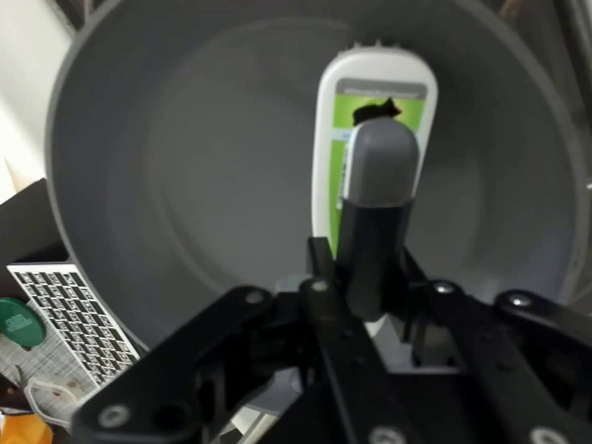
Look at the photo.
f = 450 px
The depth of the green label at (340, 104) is 0.150 m.
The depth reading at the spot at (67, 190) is 0.191 m.
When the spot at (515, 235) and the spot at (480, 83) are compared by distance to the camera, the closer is the spot at (480, 83).
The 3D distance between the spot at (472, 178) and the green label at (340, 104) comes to 0.075 m.
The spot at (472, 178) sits 0.193 m from the camera.
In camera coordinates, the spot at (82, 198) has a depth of 0.198 m.
